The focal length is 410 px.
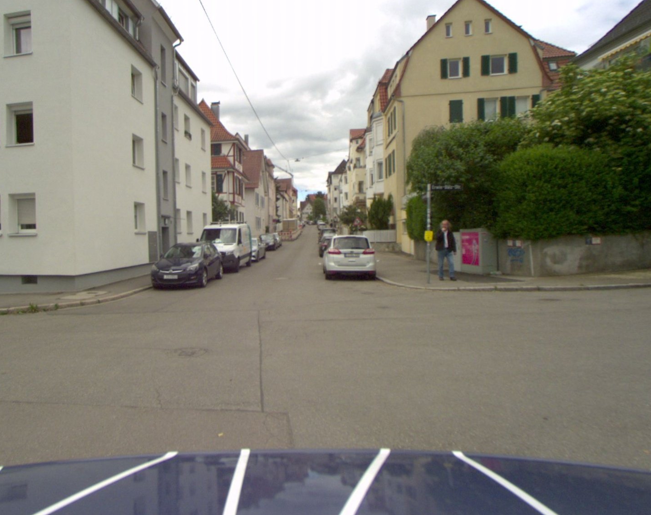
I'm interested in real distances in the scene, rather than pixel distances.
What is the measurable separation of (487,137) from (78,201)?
12903mm

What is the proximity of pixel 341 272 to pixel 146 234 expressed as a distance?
8.45m

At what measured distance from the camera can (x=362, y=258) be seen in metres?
14.9

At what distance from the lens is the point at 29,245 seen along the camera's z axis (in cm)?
1122

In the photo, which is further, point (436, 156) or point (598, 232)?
point (436, 156)

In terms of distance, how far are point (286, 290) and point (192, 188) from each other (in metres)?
13.2

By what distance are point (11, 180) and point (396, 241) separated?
25.7 m

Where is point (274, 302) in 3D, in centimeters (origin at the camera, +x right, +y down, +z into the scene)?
(-135, 113, 1028)

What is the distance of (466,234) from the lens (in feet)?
50.2

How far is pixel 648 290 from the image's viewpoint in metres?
10.8

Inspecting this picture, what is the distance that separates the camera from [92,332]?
7309mm

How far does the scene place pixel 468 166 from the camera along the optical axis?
13572 millimetres

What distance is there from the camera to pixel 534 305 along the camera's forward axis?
31.0 ft

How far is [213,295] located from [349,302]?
421 cm

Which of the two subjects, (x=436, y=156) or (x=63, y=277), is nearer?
(x=63, y=277)

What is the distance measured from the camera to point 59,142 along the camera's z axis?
11015 mm

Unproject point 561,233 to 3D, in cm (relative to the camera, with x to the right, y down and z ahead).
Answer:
(615, -68, 1266)

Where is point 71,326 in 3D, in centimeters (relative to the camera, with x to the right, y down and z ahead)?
(-537, 146, 790)

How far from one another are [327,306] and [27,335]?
633cm

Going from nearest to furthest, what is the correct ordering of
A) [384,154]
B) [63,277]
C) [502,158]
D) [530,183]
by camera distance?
[63,277]
[530,183]
[502,158]
[384,154]

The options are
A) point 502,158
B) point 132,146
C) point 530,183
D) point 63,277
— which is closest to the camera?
point 63,277

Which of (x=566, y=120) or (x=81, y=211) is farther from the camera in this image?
(x=566, y=120)

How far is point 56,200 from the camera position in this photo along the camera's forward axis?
36.4 feet
